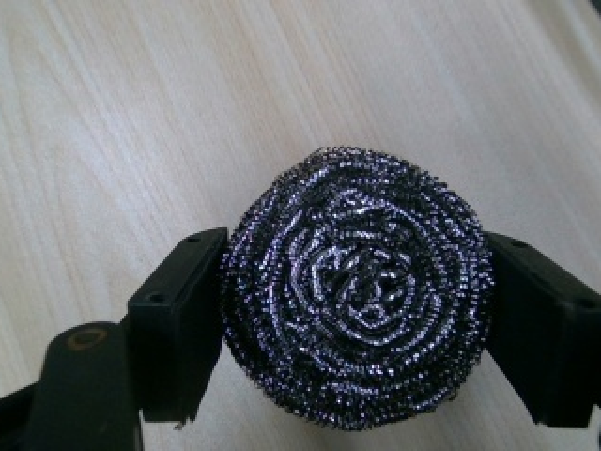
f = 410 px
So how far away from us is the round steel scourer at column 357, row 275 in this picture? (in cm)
6.7
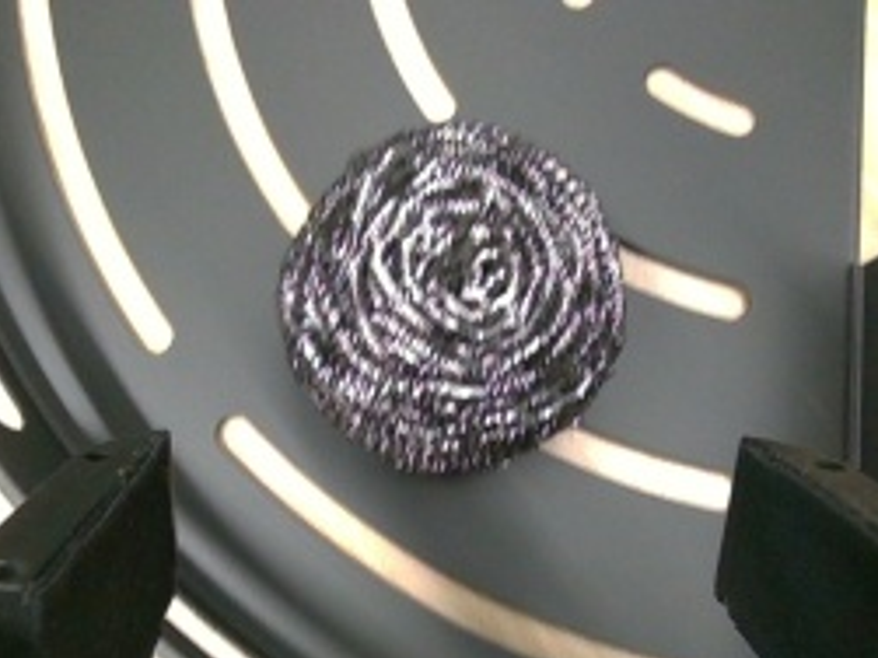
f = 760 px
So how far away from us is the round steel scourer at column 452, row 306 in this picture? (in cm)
12.5
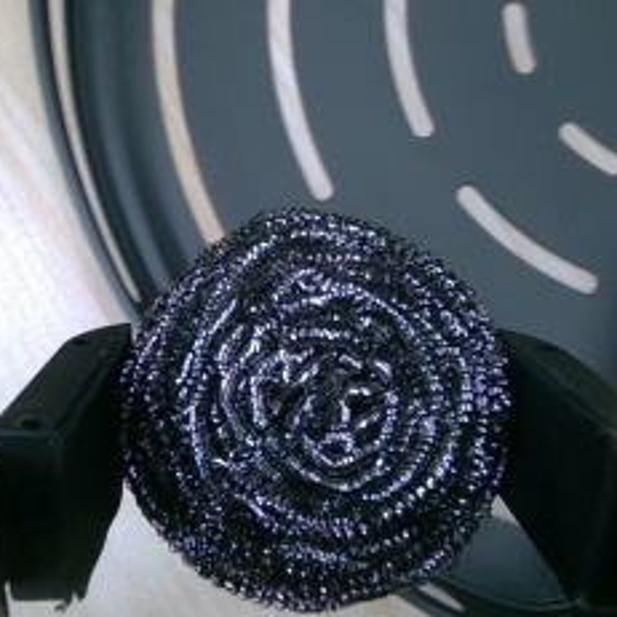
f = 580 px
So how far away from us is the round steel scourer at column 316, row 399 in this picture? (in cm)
6.7
